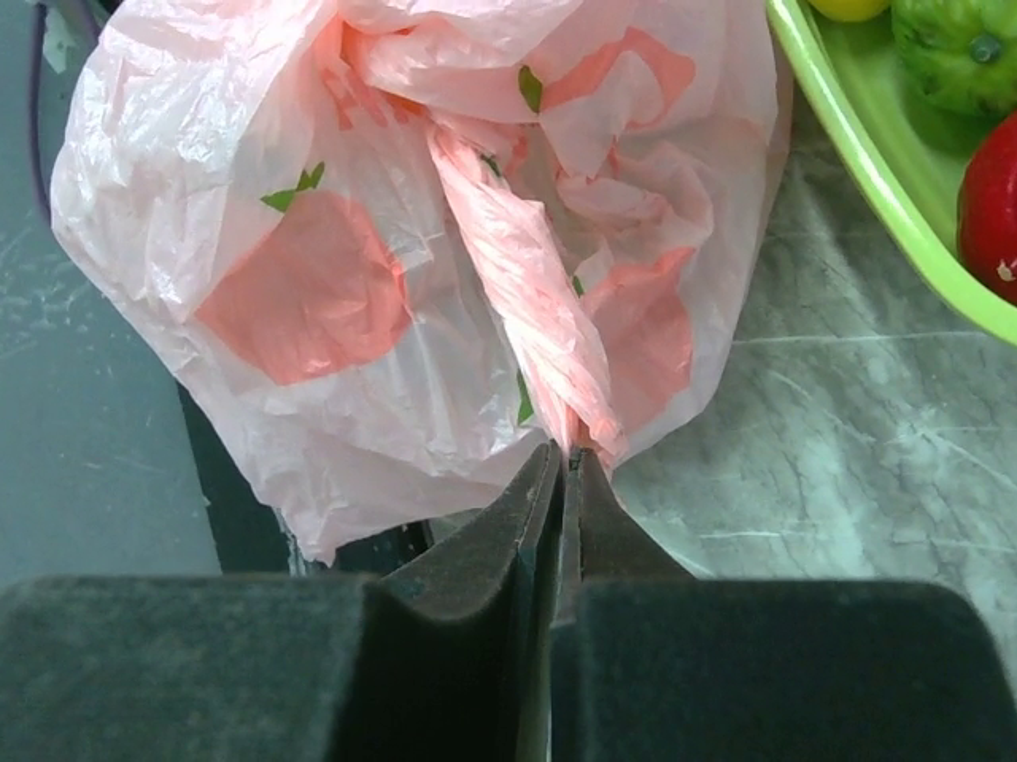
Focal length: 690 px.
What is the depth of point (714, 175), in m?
0.21
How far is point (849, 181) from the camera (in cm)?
26.5
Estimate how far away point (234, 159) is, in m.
0.15
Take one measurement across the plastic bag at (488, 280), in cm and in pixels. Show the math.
Physical span ≈ 18.3 cm
Opposite edges: (92, 280), (747, 280)
Apparent span = 747 − 92 = 655 px
